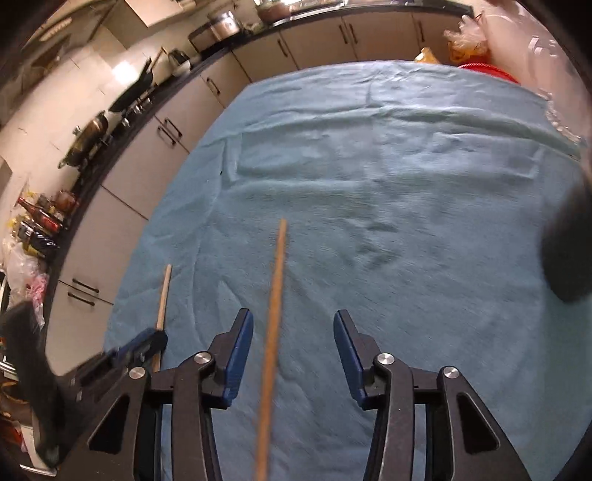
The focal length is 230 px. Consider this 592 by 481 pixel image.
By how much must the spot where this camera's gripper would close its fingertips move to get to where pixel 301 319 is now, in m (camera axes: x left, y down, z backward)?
(-0.006, 0.007, -0.023)

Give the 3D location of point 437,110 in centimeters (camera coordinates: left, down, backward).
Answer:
(-16.9, -16.9, -18.2)

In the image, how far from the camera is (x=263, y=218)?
20.2 cm

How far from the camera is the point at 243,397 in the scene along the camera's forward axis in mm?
140

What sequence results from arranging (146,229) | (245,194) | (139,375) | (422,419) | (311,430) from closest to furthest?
1. (139,375)
2. (422,419)
3. (311,430)
4. (245,194)
5. (146,229)

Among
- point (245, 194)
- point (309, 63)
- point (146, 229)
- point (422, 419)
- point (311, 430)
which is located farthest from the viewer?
point (309, 63)

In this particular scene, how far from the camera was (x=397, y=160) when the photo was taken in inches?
6.91

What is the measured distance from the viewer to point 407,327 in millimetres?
123

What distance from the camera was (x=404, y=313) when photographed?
127 millimetres

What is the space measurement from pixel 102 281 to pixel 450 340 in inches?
39.60

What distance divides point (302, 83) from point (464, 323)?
408mm

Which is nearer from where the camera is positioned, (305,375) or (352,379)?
(352,379)

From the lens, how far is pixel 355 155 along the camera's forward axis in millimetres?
195

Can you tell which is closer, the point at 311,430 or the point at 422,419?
the point at 422,419

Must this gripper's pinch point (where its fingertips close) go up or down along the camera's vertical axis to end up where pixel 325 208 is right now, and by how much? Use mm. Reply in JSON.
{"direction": "up", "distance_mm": 75}

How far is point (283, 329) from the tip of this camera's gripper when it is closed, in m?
0.03

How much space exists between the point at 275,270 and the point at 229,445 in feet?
0.48

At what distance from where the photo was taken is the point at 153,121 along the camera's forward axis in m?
0.73

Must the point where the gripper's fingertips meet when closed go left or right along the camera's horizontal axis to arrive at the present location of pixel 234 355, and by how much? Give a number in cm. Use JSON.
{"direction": "left", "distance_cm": 2.4}

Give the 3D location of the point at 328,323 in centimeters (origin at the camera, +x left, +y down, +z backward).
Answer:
(-2.4, 4.4, -14.4)

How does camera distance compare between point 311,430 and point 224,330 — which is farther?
point 224,330

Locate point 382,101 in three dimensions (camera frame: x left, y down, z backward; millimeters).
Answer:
(-114, -193, -219)

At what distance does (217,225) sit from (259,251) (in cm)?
6.6

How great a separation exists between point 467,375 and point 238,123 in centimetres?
41.3

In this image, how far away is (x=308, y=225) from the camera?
0.18 m

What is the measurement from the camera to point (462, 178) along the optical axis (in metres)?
0.14

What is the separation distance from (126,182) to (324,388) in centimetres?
96.9
